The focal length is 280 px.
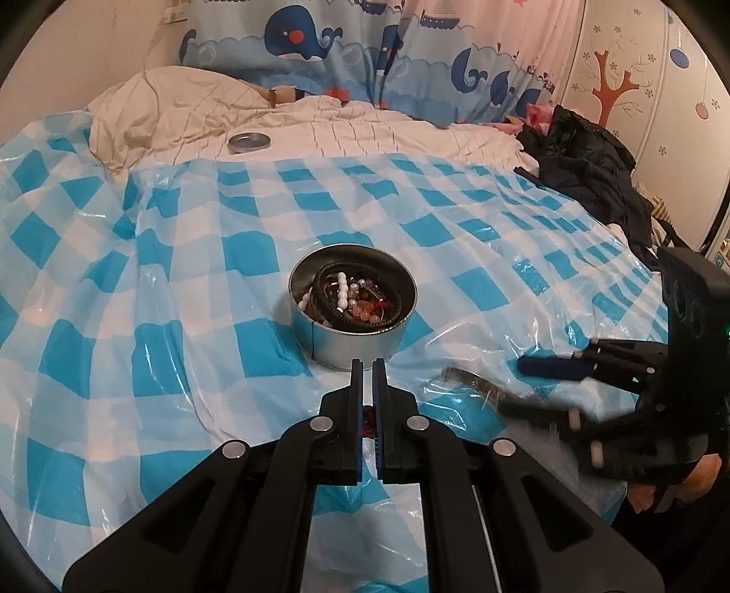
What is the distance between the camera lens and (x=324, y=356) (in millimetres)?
205

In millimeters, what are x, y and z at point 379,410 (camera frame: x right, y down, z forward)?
(6, 37, 86)

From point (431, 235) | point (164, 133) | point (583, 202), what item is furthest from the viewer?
point (583, 202)

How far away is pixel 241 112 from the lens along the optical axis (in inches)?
24.75

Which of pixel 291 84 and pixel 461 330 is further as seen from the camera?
pixel 291 84

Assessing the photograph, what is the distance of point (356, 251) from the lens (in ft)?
0.82

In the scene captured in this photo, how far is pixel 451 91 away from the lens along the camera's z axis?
820 millimetres

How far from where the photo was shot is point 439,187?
498 mm

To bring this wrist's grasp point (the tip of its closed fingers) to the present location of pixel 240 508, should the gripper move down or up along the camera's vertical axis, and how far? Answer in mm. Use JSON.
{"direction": "down", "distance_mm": 17}

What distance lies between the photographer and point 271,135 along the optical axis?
594 mm

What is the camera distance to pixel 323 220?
34.3 cm

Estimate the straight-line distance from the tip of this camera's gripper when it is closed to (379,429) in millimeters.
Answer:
53

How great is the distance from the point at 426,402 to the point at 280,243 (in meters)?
0.21

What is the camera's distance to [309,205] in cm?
36.5

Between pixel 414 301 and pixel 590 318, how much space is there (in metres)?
0.28

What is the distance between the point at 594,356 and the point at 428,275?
185mm

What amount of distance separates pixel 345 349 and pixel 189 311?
134mm

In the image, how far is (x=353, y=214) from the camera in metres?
0.37

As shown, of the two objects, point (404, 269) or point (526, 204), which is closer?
point (404, 269)

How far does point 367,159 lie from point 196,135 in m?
0.46

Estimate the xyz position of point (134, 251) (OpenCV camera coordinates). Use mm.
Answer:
(-255, -52, 236)

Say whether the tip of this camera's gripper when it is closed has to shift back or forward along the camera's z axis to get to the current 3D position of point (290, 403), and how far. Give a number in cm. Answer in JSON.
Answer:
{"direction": "forward", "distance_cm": 4.4}

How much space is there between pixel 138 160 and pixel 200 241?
45.9 centimetres

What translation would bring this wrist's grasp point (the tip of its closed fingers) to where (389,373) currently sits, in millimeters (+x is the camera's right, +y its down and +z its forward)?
(22, 26, 87)

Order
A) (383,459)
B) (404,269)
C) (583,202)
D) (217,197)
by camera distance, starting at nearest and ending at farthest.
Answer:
1. (383,459)
2. (404,269)
3. (217,197)
4. (583,202)

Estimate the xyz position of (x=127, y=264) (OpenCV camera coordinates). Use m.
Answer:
(-0.250, -0.035, 0.220)

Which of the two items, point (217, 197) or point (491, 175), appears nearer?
point (217, 197)
